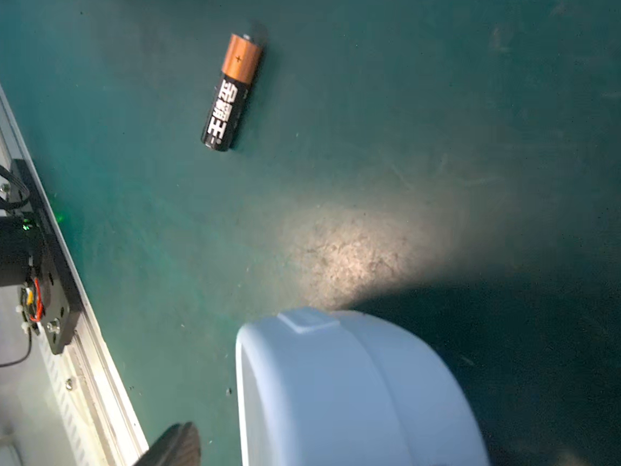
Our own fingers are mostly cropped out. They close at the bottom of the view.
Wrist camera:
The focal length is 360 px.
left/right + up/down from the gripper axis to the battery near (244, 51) The sideways and vertical offset from the gripper's axis to the battery near (244, 51) is 1.4 in to the left and 3.4 in up.
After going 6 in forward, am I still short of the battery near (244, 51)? no
